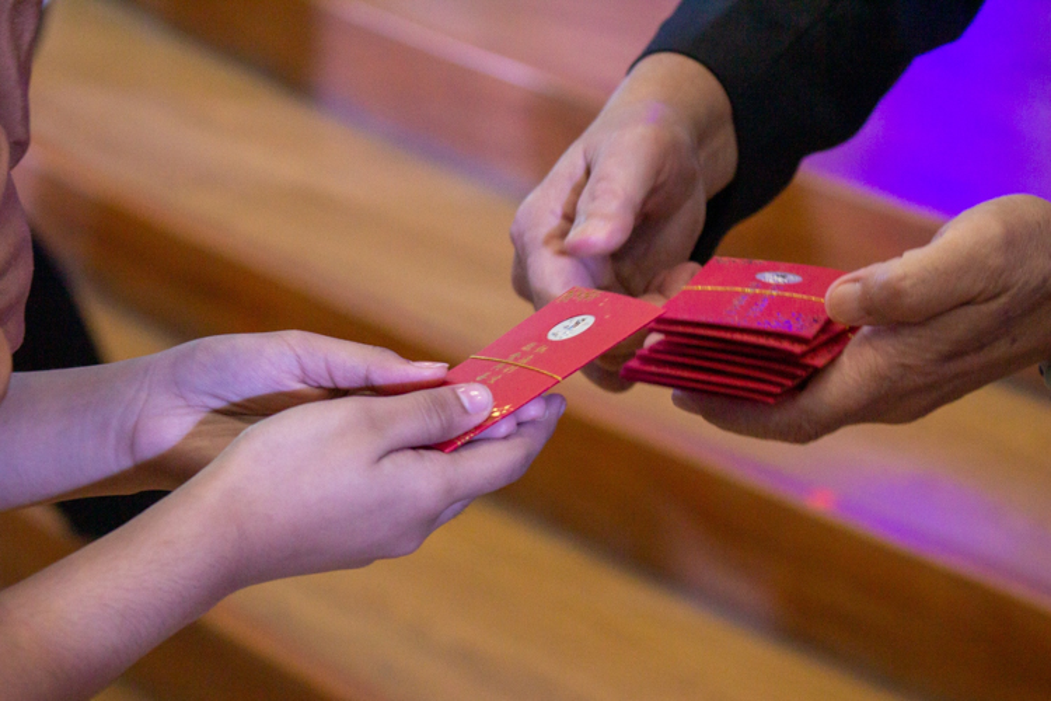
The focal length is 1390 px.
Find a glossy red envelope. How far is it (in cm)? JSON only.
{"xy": [550, 349], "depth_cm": 53.7}
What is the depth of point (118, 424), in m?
0.561
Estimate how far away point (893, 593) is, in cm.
76.3
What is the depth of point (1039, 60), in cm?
80.0
